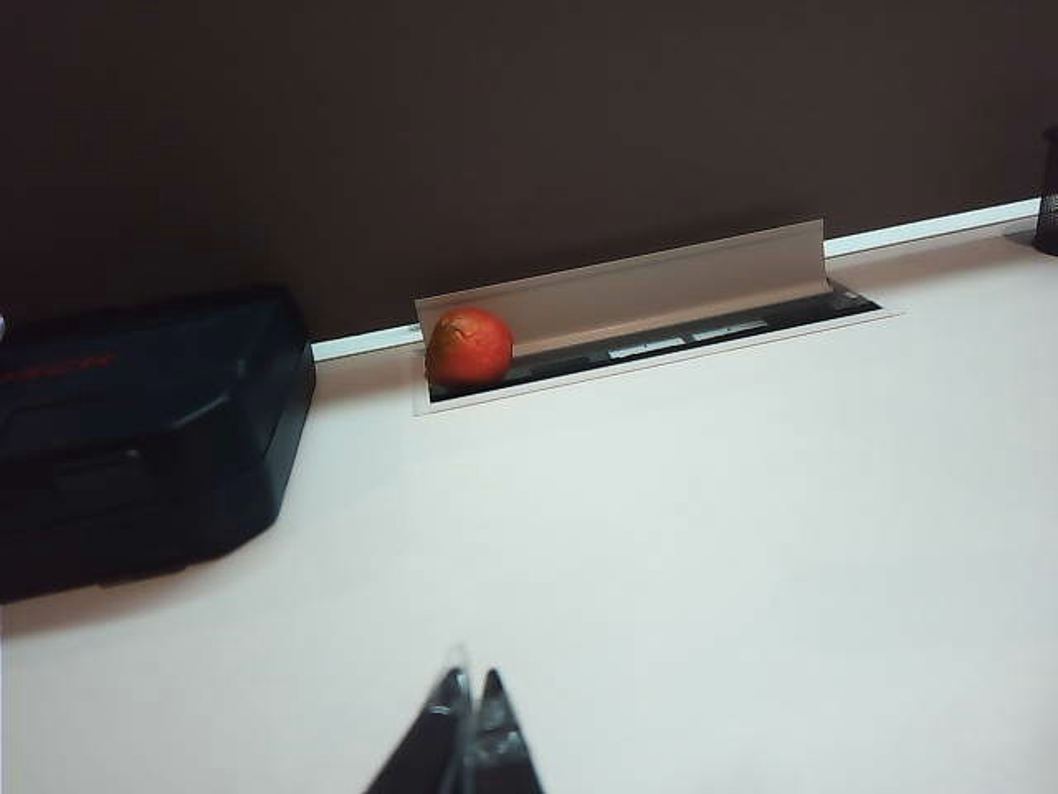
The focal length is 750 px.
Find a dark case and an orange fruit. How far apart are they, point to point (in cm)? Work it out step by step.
Dark case: at (141, 430), depth: about 39.6 cm
Orange fruit: at (471, 348), depth: about 58.0 cm
Gap across the image: about 16.6 cm
Depth gap = 58.0 - 39.6 = 18.4 cm
Distance = sqrt(gap across the image^2 + depth gap^2) = sqrt(16.6^2 + 18.4^2) = 24.8 cm
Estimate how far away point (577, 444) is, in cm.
49.2
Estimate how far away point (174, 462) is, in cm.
40.5
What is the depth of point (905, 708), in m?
0.281
